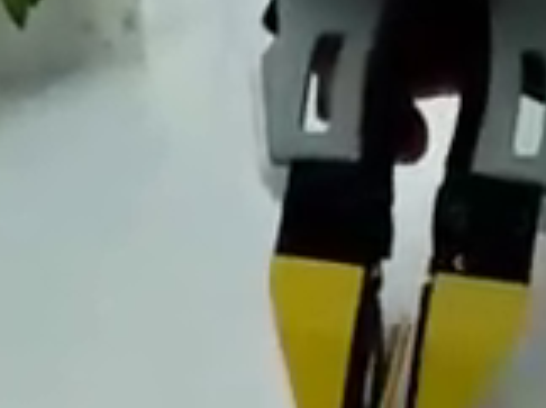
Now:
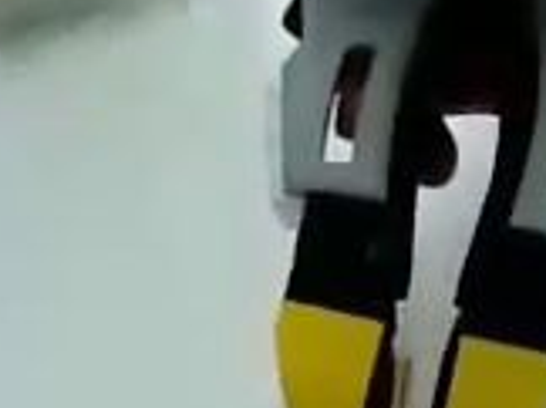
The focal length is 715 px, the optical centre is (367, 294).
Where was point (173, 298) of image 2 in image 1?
[65, 345]
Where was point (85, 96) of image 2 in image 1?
[40, 160]
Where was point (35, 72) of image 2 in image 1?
[4, 135]
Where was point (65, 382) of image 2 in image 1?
out of view
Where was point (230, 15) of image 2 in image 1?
[182, 69]
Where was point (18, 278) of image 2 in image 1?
out of view
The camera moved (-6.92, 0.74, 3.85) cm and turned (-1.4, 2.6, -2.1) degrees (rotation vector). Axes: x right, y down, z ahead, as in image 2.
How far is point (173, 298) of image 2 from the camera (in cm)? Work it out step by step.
In image 1: (65, 345)
Lens distortion: too large to triangulate
Estimated depth ≈ 21.6 cm
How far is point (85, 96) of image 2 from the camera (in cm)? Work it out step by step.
In image 1: (40, 160)
Lens distortion: too large to triangulate
Estimated depth ≈ 38.4 cm
